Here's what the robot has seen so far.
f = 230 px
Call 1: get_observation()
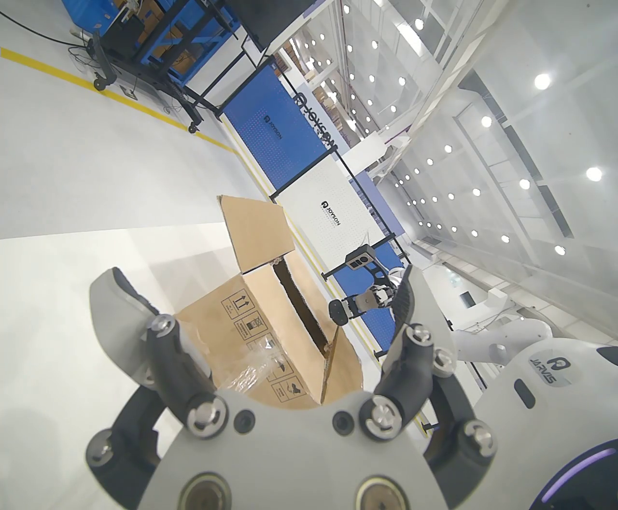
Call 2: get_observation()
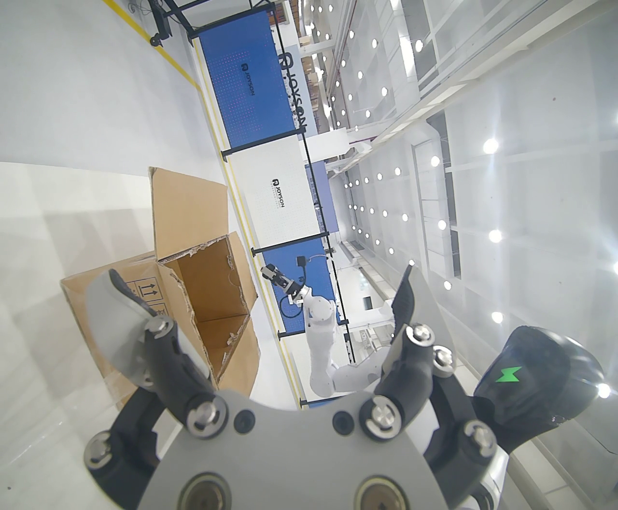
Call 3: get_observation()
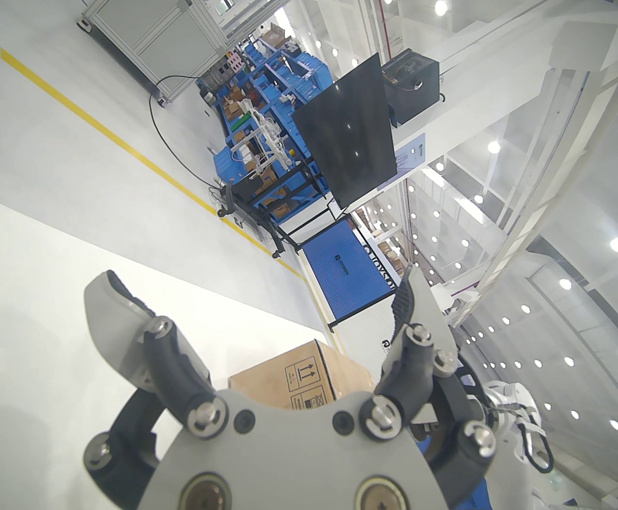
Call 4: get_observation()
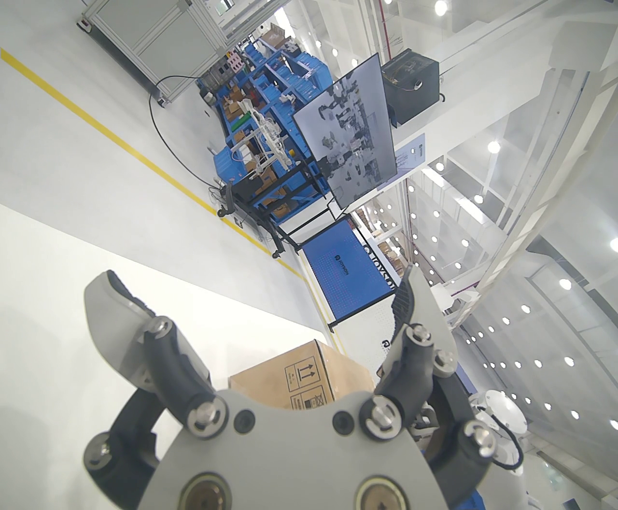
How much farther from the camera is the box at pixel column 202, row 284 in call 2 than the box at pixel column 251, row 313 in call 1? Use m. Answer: 0.29 meters
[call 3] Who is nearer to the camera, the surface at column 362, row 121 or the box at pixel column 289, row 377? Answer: the box at pixel column 289, row 377
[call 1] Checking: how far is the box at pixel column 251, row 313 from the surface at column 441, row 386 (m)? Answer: about 0.29 meters
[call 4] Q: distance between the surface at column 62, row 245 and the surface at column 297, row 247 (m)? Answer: about 3.97 meters
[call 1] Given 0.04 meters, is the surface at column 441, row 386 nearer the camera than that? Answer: no
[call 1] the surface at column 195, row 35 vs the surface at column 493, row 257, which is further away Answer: the surface at column 493, row 257
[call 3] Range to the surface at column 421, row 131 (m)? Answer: about 3.12 meters
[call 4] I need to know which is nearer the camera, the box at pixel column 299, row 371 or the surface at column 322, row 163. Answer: the box at pixel column 299, row 371
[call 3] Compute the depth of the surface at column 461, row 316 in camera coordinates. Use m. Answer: about 6.31 meters
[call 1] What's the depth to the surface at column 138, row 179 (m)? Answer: about 1.38 meters
